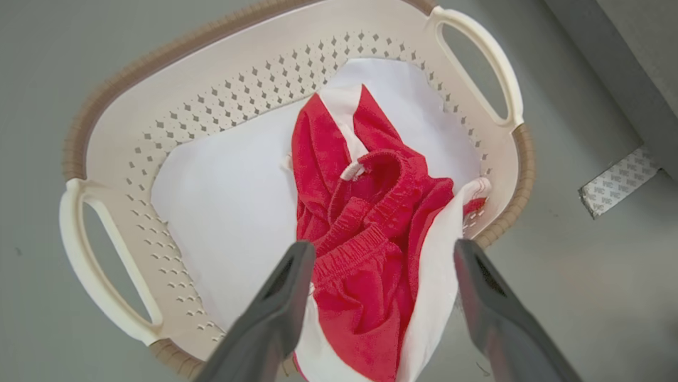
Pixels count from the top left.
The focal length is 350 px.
- In terms of distance to the camera, which is greater: the white liner seen at (228, 187) or pixel (6, 108)?
= pixel (6, 108)
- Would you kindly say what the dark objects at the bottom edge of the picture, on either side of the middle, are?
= They are the fingers of the gripper.
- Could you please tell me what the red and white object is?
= It is a piece of clothing with a gathered, elastic-looking band.
- how far is pixel (158, 87) from the white liner seen at (228, 187) in real life
[inches] Just the number.
= 4.0
- Give me the direct distance from pixel (205, 33) to pixel (6, 108). [inches] Just the number.
= 12.5
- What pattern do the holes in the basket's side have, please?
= Rows of small diamond-shaped holes
